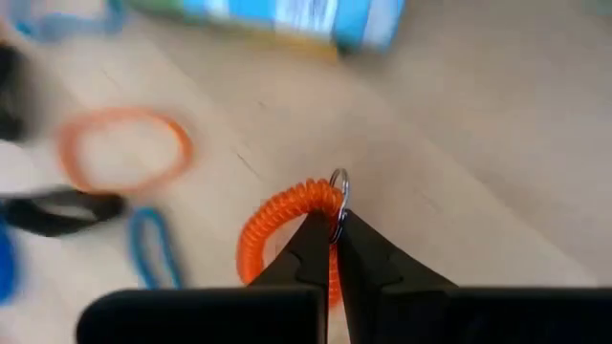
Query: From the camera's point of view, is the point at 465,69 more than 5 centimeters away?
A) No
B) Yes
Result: B) Yes
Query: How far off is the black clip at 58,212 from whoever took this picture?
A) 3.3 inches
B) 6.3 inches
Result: B) 6.3 inches
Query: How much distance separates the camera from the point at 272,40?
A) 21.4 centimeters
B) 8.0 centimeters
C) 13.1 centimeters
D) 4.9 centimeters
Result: C) 13.1 centimeters
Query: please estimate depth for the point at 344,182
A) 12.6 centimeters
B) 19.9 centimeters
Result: A) 12.6 centimeters
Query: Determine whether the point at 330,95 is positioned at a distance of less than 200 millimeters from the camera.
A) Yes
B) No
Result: A) Yes
